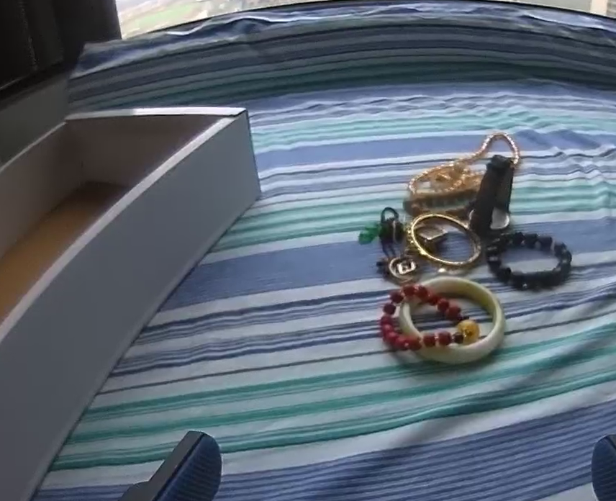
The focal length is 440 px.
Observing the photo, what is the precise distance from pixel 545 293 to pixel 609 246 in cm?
10.5

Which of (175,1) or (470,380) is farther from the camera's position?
(175,1)

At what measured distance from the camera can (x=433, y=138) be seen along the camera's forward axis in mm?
536

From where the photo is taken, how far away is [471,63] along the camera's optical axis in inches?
27.30

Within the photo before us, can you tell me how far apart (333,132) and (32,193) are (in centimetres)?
41.1

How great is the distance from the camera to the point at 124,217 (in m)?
0.308

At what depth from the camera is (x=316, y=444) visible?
25.0cm

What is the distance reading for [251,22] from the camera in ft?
2.268

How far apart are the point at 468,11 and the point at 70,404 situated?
79.5 centimetres

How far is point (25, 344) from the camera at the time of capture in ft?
0.786

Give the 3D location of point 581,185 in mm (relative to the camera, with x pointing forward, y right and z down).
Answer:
(429, 302, -83)

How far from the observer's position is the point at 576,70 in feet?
2.236

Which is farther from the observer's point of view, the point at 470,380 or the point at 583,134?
the point at 583,134

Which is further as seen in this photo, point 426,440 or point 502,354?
point 502,354

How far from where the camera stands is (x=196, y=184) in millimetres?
376

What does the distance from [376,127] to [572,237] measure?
30.4cm

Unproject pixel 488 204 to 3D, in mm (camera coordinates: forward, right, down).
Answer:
(357, 152, -42)

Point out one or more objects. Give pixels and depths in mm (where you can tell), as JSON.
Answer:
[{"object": "black bead bracelet", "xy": [530, 261]}, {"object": "striped bedsheet", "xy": [479, 446], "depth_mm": 230}, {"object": "gold chain", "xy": [465, 171]}, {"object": "red bead bracelet", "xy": [389, 325]}, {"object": "cream bangle", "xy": [483, 343]}, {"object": "gold bangle", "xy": [444, 244]}]
